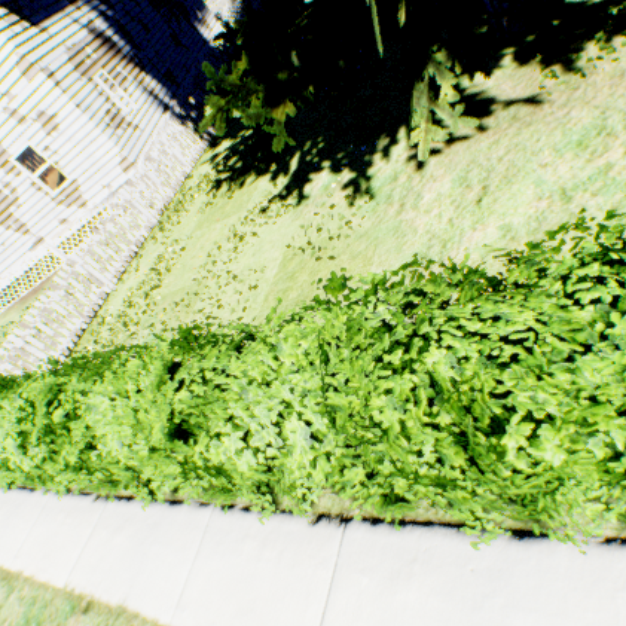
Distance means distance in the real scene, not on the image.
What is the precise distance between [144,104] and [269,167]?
9.92 m

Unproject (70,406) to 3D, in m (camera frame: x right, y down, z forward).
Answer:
(-2.44, 0.96, 4.84)

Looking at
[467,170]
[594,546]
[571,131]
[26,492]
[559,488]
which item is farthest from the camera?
[26,492]

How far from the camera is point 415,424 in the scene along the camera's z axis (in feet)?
7.94

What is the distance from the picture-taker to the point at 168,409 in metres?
3.47

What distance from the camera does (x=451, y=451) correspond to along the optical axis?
8.92 feet

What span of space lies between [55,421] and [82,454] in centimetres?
88

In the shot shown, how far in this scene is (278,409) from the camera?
2.86 meters

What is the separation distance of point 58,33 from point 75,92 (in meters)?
2.41

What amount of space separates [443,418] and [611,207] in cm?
349

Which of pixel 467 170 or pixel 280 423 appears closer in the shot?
pixel 280 423

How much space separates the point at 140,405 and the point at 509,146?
539 cm

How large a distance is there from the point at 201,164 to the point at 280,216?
24.7 feet

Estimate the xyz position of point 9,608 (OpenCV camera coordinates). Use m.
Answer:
(-4.01, 3.93, 6.23)

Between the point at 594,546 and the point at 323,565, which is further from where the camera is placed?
the point at 323,565

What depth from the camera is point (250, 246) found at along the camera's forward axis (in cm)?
918

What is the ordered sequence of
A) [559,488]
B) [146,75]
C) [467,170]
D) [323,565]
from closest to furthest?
[559,488]
[323,565]
[467,170]
[146,75]

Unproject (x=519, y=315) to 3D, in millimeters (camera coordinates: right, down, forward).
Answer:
(1016, 19, 2299)

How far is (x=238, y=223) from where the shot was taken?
10284mm

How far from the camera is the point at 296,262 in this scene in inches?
302

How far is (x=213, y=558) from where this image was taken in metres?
4.65

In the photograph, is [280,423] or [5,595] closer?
[280,423]

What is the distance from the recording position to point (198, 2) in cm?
2951
